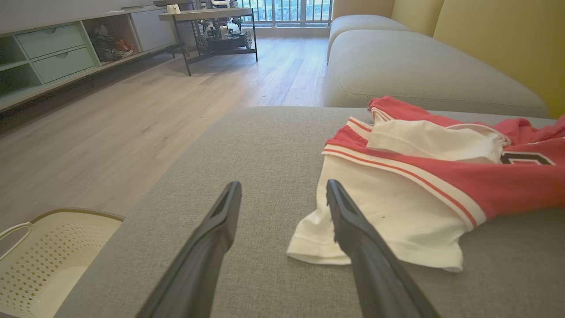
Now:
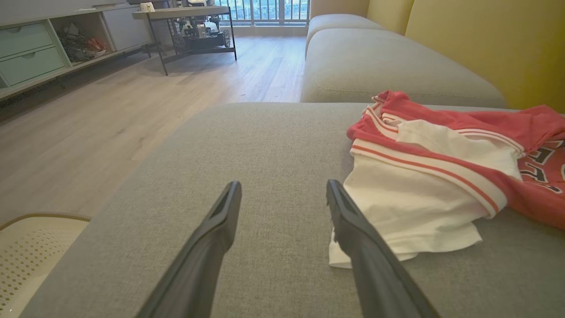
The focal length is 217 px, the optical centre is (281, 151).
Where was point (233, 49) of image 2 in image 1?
[254, 50]
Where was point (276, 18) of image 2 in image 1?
[297, 19]
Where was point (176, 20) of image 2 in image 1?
[200, 22]
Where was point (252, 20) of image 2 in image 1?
[273, 21]
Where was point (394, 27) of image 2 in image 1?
[422, 28]
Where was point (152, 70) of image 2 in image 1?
[176, 71]
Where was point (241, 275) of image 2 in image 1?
[279, 294]
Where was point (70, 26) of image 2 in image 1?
[100, 27]
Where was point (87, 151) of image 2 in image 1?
[113, 148]
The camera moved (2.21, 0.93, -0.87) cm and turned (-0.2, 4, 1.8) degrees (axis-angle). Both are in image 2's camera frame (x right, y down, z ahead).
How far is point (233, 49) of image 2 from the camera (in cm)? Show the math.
In image 1: (254, 50)
Lens distortion: small
Corrected for the turn = (254, 50) rotated by (0.2, -4, -1.8) degrees = (235, 49)
Shift in x = 235 − 233 = 2 px, too small to triangulate
Depth ≈ 195.2 cm
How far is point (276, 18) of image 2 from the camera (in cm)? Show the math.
In image 1: (297, 19)
Lens distortion: small
Corrected for the turn = (297, 19) rotated by (0.2, -4, -1.8) degrees = (278, 18)
Shift in x = 278 − 276 = 2 px, too small to triangulate
Depth ≈ 278.8 cm
